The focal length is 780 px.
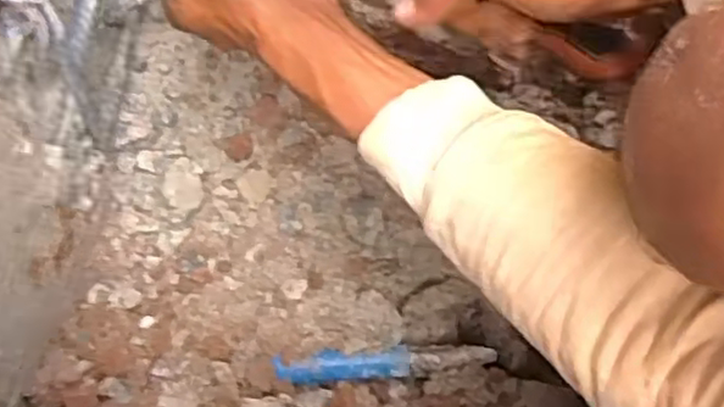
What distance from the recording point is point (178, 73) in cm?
58.9

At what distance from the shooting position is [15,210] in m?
0.394

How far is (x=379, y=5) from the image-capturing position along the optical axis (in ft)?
1.747

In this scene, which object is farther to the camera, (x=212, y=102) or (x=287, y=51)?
(x=212, y=102)

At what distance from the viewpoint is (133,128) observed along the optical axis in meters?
0.579

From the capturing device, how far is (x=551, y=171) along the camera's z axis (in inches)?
13.13

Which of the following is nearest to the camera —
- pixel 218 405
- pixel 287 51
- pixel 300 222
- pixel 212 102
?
pixel 287 51

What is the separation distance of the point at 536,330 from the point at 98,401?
27.1 cm

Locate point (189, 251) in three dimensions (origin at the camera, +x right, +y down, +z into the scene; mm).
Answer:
(-117, 33, 526)

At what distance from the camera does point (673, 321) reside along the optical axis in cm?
29.5

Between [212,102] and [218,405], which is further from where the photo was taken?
[212,102]

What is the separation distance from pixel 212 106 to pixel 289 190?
9.1 centimetres

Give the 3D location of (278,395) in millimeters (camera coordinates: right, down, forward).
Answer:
(-50, 115, 469)

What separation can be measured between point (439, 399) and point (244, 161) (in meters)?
0.208

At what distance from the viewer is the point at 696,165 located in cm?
22.5

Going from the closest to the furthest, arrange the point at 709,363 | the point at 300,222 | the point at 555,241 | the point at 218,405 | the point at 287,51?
the point at 709,363
the point at 555,241
the point at 287,51
the point at 218,405
the point at 300,222

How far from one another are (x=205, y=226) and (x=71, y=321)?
0.106 meters

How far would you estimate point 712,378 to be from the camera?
0.911ft

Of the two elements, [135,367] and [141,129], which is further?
[141,129]

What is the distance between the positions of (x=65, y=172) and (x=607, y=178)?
295 millimetres

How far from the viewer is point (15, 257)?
1.336 feet

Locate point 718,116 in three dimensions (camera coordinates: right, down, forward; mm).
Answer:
(99, -24, 222)

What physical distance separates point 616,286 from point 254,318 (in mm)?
251
